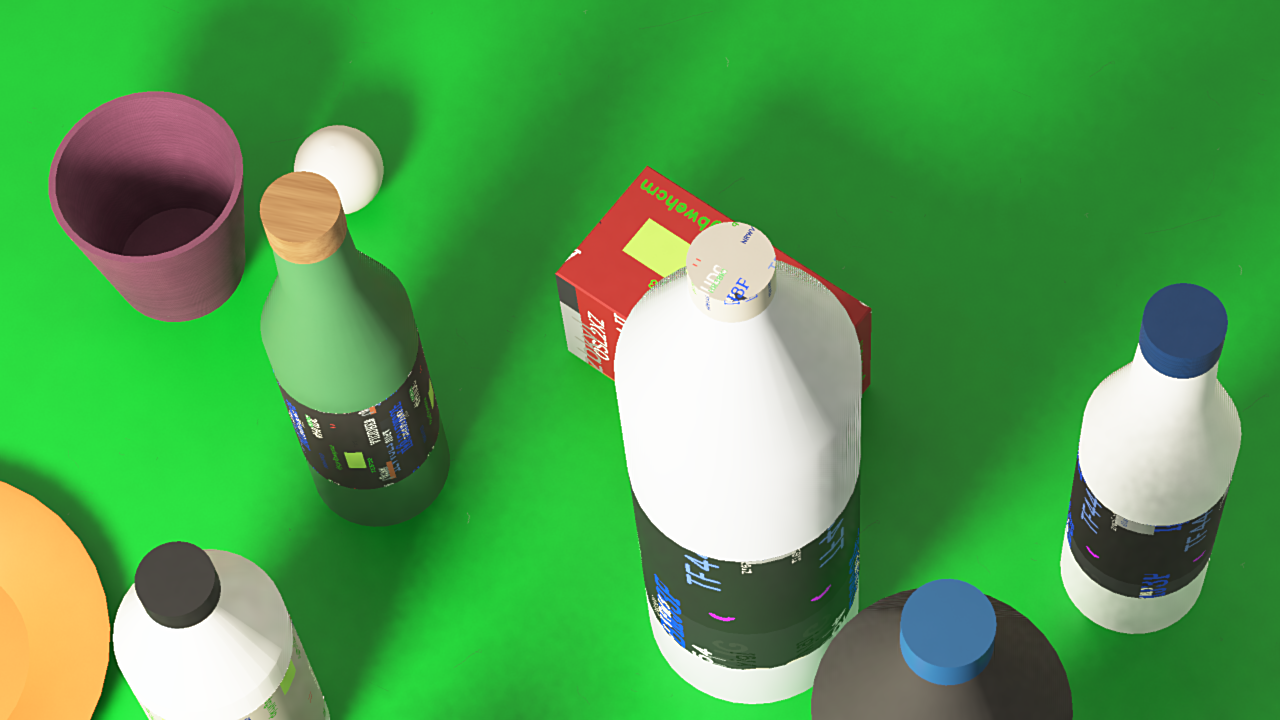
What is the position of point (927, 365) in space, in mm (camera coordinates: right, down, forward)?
(125, 2, 1393)

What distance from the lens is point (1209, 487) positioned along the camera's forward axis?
3.970 feet

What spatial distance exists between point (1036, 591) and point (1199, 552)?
0.09 m

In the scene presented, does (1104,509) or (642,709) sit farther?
(642,709)

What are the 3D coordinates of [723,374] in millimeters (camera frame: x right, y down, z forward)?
(29, 5, 1095)

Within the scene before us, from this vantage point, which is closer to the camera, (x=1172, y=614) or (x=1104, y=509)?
(x=1104, y=509)

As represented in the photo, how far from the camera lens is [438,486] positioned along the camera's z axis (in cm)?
137.4

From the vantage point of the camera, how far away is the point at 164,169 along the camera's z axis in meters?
1.42

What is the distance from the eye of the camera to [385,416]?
4.213 feet

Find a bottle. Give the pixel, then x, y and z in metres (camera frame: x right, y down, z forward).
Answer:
[1153, 470], at (0.192, 0.041, 1.199)

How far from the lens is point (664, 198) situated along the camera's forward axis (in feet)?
4.43

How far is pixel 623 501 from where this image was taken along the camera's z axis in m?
1.37

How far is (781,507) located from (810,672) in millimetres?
182

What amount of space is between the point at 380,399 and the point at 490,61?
0.841 ft

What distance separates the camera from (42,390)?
1412mm

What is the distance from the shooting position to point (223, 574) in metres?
1.21

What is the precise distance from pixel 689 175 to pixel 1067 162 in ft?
0.56

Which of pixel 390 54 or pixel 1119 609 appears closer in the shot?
pixel 1119 609
